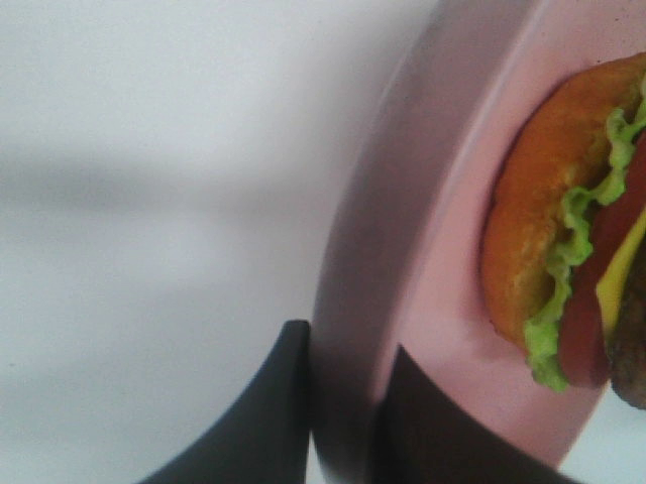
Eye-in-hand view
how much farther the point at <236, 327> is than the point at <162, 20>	5 cm
